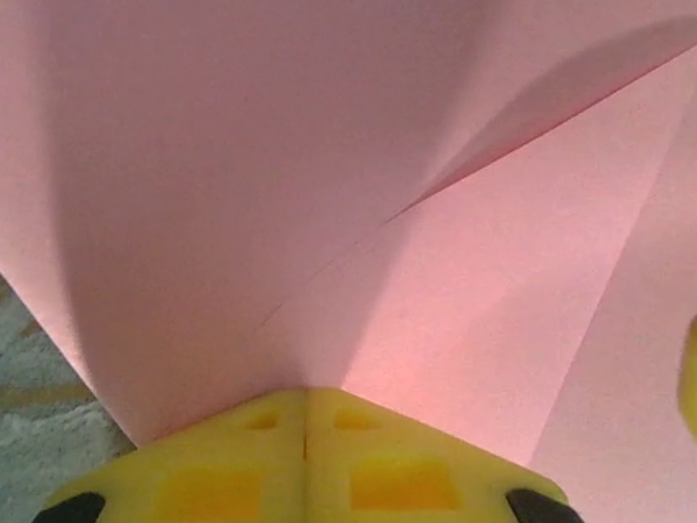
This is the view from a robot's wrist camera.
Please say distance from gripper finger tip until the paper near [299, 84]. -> Approx. 4.9 cm
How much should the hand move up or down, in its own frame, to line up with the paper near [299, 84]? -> 4.9 cm up
